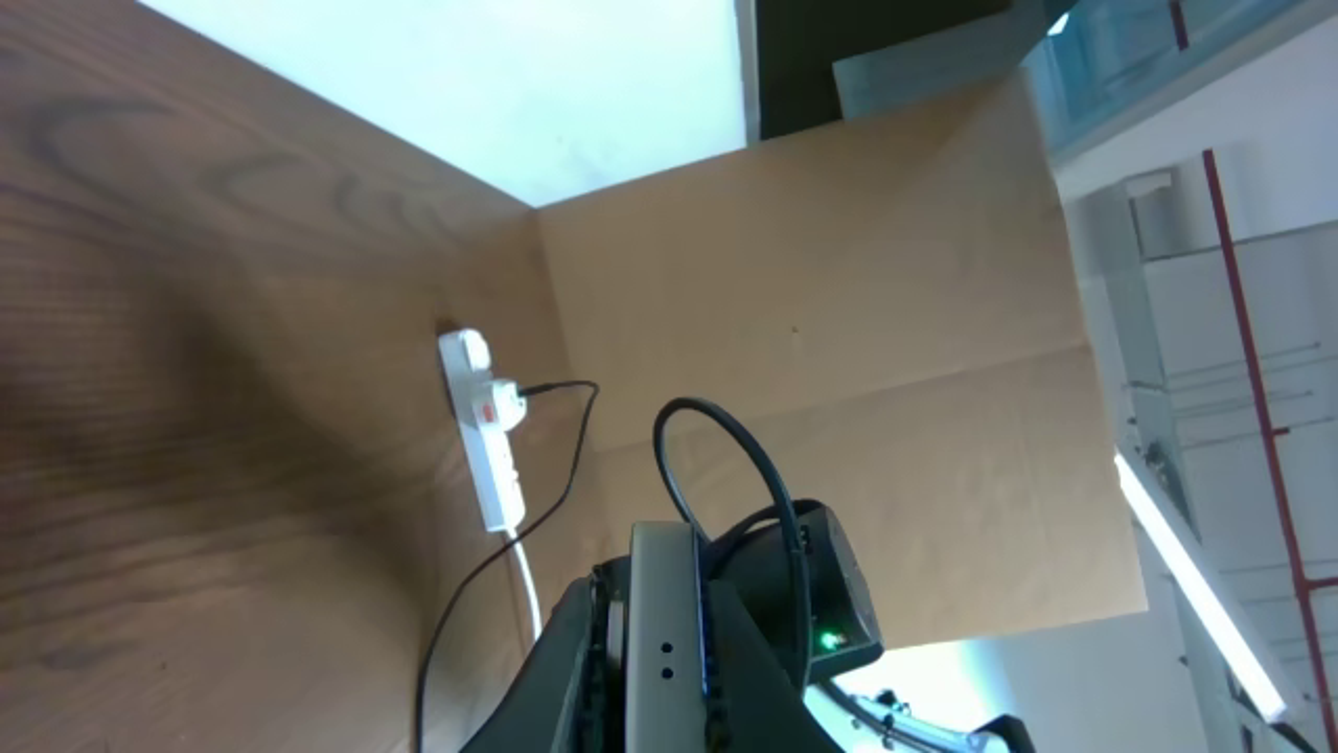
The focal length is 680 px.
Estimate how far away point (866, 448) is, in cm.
105.5
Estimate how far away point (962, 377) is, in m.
1.028
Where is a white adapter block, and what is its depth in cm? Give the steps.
Position in the image: (486, 398)
Edges: (470, 332), (520, 520)
Size in the image = √((520 − 470)² + (520 − 332)²) = 195 px
Physical size ≈ 20.7 cm
Depth = focal length × physical size / size in the image = 680 × 20.7 / 195 = 72.2 cm
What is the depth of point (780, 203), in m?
1.064
